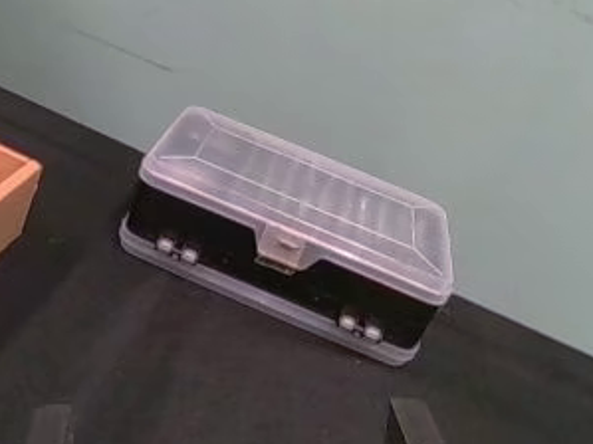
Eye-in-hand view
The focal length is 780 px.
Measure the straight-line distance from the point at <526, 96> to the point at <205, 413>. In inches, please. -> Straight line: 18 in.
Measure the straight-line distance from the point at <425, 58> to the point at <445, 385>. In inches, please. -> Straight line: 14 in.
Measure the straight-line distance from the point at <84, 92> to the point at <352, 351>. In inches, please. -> Straight line: 19 in.
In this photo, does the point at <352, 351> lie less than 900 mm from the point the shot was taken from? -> yep
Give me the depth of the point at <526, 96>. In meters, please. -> It's 0.67 m away.
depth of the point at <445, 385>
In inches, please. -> The depth is 15 in.
